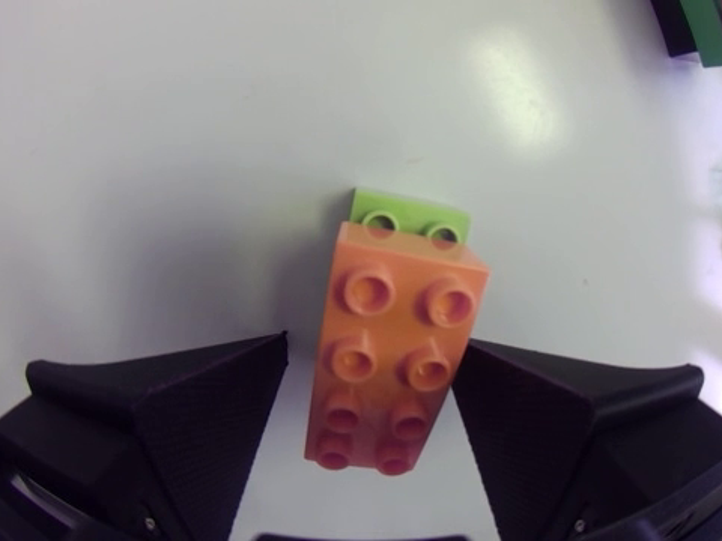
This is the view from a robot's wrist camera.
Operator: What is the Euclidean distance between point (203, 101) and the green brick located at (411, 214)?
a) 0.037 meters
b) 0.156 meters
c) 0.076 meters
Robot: c) 0.076 meters
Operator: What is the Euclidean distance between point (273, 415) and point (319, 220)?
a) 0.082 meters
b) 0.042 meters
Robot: a) 0.082 meters
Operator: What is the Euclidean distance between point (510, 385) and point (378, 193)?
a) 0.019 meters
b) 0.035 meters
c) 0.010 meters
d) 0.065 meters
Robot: d) 0.065 meters
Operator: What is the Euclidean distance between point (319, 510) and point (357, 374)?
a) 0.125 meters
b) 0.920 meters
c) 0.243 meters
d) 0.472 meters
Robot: a) 0.125 meters
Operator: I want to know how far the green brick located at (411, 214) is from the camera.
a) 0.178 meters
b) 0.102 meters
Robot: b) 0.102 meters
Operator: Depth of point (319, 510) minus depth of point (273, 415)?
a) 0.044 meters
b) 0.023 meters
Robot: b) 0.023 meters
